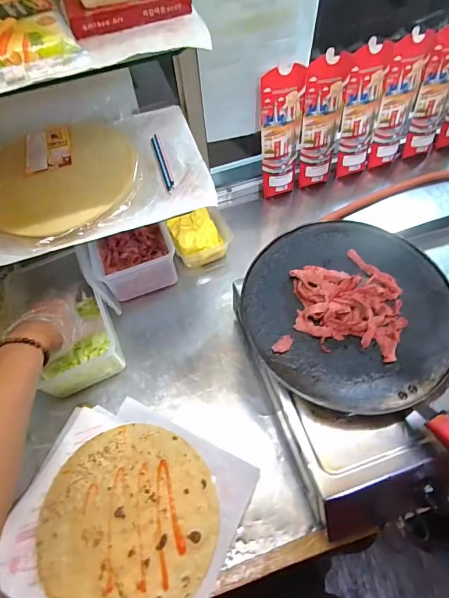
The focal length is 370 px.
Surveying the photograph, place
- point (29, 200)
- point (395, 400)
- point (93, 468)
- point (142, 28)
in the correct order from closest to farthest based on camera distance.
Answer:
point (142, 28)
point (395, 400)
point (29, 200)
point (93, 468)

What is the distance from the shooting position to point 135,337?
691mm

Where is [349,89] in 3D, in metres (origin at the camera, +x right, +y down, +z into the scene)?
(0.243, -0.409, 0.716)

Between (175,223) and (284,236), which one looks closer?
(284,236)

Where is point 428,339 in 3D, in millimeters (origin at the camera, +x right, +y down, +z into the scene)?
(277, 55, 498)

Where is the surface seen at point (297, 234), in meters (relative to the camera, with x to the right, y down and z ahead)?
(0.120, -0.105, 0.601)

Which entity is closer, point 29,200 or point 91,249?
point 29,200

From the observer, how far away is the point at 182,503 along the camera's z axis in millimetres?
539

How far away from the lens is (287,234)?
60.0 cm

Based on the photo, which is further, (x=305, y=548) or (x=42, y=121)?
(x=42, y=121)

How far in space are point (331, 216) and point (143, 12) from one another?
1.788 feet

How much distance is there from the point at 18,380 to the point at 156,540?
29.6cm

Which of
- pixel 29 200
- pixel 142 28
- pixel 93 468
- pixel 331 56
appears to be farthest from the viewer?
pixel 331 56

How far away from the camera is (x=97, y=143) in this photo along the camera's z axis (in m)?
0.553

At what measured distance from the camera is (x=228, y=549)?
510 mm

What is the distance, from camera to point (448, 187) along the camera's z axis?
86.9 cm

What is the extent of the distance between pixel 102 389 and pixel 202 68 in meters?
0.580

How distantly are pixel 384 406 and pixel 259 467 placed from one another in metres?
0.225

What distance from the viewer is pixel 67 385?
24.18 inches

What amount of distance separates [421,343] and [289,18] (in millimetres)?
547

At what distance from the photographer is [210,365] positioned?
25.54 inches

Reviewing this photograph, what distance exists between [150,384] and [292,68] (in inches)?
24.22

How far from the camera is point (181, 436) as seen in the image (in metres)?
0.586
